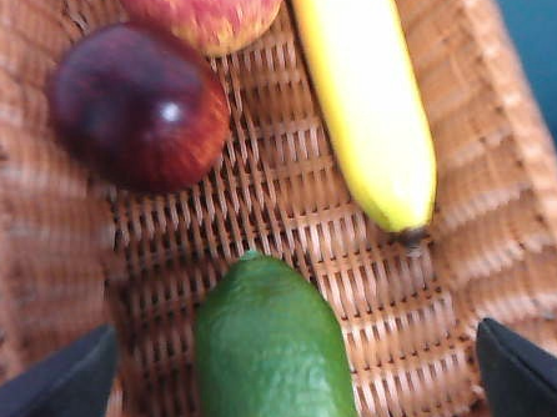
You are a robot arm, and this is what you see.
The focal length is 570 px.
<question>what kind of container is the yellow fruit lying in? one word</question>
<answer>Basket</answer>
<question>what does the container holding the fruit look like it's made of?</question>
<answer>Woven wicker</answer>
<question>To get the tool pointing straight at the banana at (x=364, y=63), which way do I go and by how much in inches? Use a full sentence.</question>
<answer>To face the banana at (x=364, y=63) head-on, the hand should translate 1.0 in to the right and 1.7 in up.</answer>
<question>The avocado at (x=274, y=383) closer than 1 in to the fingertips?</question>
<answer>Nope</answer>
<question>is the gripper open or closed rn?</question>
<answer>Open, fingers apart</answer>
